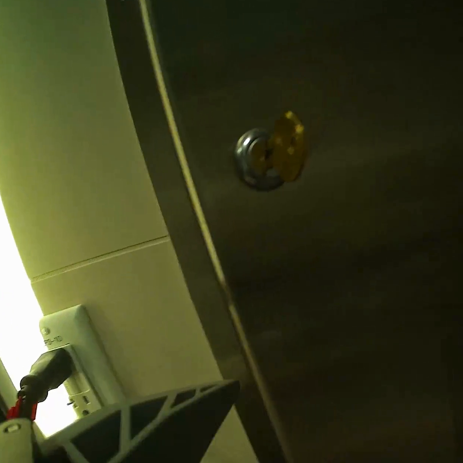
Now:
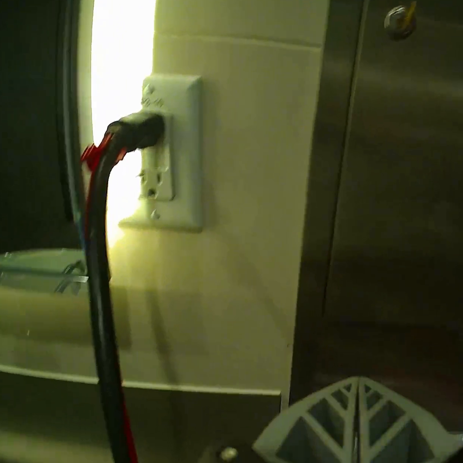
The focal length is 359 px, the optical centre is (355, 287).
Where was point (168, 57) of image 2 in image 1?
[49, 297]
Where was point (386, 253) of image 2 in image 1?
[317, 379]
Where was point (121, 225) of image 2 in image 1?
hidden
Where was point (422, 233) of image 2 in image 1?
[342, 348]
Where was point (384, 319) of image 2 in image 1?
[347, 435]
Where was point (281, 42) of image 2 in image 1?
[135, 247]
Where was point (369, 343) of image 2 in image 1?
[345, 461]
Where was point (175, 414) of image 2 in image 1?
out of view
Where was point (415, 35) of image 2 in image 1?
[247, 189]
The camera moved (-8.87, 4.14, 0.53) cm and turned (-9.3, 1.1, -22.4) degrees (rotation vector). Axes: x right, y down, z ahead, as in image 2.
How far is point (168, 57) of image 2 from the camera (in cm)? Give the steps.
In image 1: (49, 297)
Lens distortion: too large to triangulate
Estimated depth ≈ 23.5 cm
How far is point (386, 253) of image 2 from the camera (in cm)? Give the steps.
In image 1: (317, 379)
Lens distortion: small
Corrected for the turn = (317, 379) rotated by (9.3, -1.1, 22.4) degrees = (291, 298)
Shift in x = 291 - 386 = -95 px
Pixels from centre = 291 - 355 = -64 px
Depth = (focal length · move right - pixels from centre · move ahead) / shift = (359 · (-8.87) - (-64) · 0.53) / (-95) = (-3184.33 - (-33.92)) / (-95) = -3150.41 / (-95) = 33.2 cm
